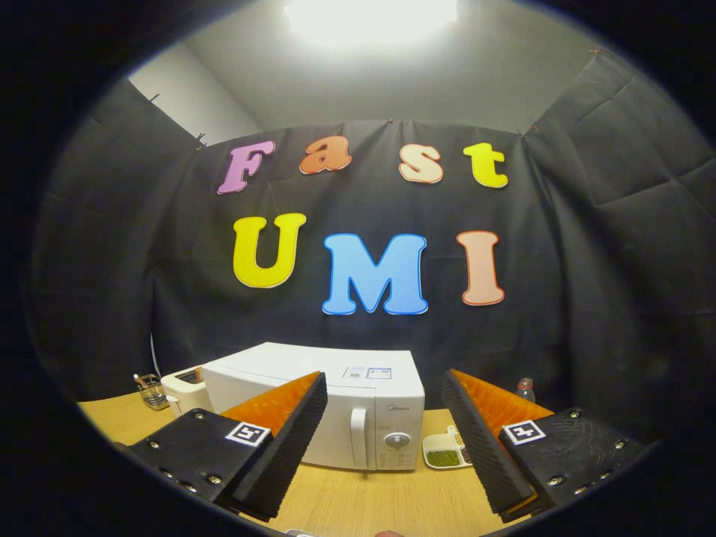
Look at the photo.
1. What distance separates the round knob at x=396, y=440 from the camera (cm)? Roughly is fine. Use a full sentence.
The estimated depth of the round knob at x=396, y=440 from the camera is 27 cm.
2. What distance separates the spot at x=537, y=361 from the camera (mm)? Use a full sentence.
The depth of the spot at x=537, y=361 is 587 mm.
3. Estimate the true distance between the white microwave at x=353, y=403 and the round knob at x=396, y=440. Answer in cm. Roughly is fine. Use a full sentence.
The distance separating the white microwave at x=353, y=403 and the round knob at x=396, y=440 is roughly 10 cm.
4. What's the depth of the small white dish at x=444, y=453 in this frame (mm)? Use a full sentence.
In this image, the depth of the small white dish at x=444, y=453 is roughly 334 mm.
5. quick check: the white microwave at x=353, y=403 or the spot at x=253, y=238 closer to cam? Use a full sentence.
In this photo, of the white microwave at x=353, y=403 and the spot at x=253, y=238, the one closer to the camera is the white microwave at x=353, y=403.
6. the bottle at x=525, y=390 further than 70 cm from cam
no
